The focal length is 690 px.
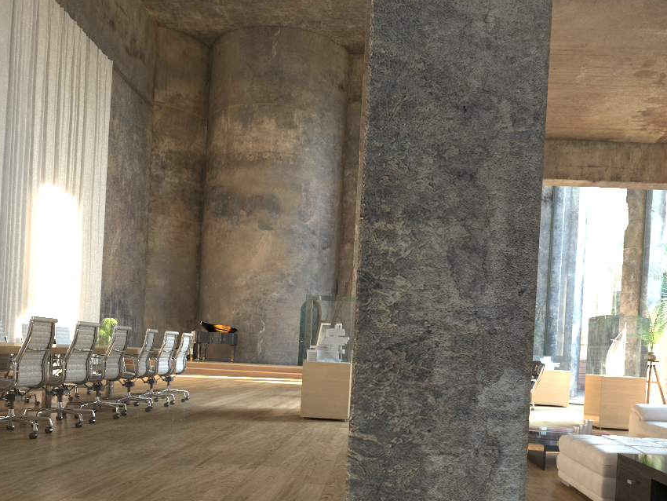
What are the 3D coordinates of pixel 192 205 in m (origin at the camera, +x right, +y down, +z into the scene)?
(-4.98, -1.55, 25.10)

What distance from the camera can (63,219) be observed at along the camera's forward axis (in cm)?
1742

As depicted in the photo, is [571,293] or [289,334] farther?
[571,293]

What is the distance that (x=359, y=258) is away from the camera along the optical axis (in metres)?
1.75

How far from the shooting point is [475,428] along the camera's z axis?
166 centimetres

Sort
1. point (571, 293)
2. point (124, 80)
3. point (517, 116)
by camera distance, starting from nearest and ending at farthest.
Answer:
1. point (517, 116)
2. point (124, 80)
3. point (571, 293)

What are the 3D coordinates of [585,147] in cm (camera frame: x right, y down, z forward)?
(338, -136, 951)

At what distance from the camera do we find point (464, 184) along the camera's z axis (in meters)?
1.75

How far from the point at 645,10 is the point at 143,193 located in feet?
64.3

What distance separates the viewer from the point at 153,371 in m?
9.61

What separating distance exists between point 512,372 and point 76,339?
18.7 ft

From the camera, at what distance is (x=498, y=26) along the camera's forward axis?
5.92 feet

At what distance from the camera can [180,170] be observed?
81.4 feet

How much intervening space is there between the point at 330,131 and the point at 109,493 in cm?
2180

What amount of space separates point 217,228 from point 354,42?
7962 mm

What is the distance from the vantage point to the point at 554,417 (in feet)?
34.9

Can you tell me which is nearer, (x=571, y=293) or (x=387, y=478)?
(x=387, y=478)

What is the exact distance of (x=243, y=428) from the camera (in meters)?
7.10

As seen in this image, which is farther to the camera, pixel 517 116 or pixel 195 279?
pixel 195 279

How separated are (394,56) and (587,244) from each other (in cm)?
3890

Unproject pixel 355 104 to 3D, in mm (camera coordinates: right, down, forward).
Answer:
(814, -5162, 25884)

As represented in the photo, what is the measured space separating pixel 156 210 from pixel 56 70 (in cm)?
746

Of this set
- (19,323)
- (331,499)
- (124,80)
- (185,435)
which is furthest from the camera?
(124,80)
